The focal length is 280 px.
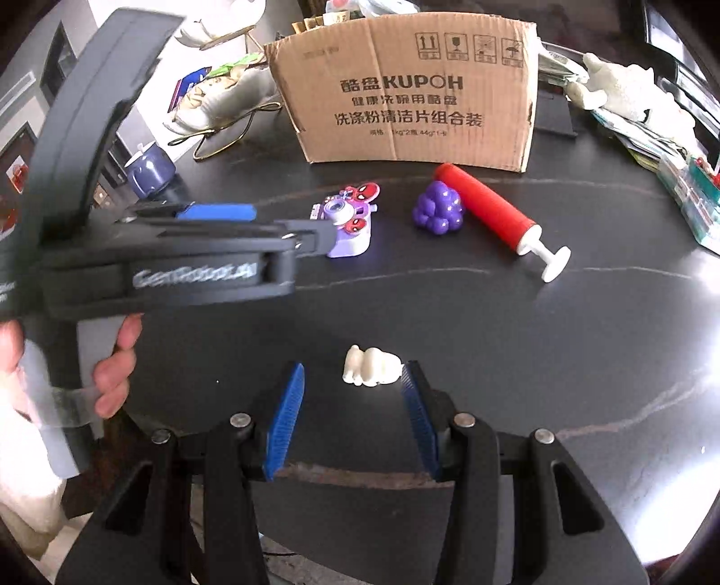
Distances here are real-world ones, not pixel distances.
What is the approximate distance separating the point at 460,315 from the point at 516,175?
0.545ft

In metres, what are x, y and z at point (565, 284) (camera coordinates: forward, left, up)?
(0.148, -0.145, 0.006)

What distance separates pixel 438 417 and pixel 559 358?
11.0 cm

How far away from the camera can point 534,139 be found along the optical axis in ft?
0.80

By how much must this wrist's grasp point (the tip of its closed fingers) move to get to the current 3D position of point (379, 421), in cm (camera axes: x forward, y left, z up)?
(0.7, -1.3, -3.2)

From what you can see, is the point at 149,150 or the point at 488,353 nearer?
the point at 488,353

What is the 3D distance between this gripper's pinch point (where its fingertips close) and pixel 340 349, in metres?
0.04

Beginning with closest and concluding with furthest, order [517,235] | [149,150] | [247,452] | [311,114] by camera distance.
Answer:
[247,452]
[517,235]
[311,114]
[149,150]

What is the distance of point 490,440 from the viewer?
0.06m

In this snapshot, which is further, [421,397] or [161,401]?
[161,401]

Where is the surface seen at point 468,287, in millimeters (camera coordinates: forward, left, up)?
(166, -74, 4)

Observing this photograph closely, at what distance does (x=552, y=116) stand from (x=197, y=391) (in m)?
0.49

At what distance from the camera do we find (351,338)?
0.546ft

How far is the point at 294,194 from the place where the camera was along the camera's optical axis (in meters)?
0.27

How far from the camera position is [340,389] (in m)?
0.15

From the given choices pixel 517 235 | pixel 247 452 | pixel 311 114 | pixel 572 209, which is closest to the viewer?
pixel 247 452

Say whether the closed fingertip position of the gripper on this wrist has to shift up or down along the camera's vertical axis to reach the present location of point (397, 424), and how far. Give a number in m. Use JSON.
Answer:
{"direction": "down", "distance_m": 0.032}

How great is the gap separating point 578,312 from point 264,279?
18.3 cm

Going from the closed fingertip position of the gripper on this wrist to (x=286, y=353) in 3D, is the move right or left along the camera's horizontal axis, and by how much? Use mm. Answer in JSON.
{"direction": "left", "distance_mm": 44}

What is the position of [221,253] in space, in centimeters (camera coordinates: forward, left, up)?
(7.4, 3.8, 1.2)

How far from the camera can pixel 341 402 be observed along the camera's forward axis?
5.75 inches

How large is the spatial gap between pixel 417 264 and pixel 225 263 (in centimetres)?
13.7

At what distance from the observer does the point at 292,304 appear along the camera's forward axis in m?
0.19

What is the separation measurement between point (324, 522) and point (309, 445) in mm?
47

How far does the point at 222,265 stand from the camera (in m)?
0.07

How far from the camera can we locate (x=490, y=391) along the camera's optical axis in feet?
0.42

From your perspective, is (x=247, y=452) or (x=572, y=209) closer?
(x=247, y=452)
